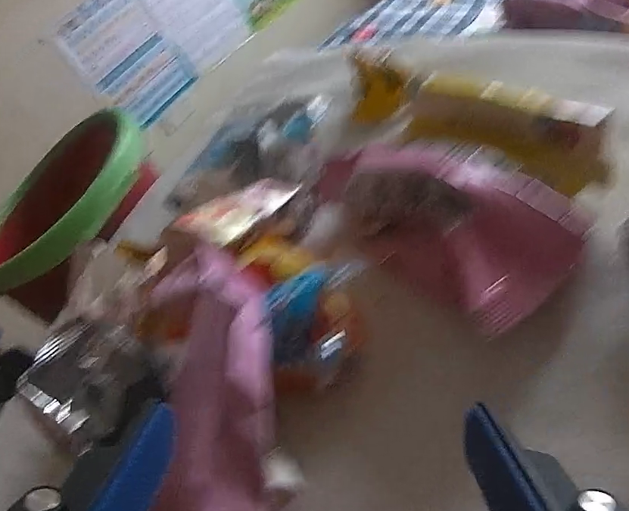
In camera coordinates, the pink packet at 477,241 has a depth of 0.186 m.
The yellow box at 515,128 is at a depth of 0.221 m.
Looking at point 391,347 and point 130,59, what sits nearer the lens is point 391,347.
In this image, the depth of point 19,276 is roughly 0.347 m.
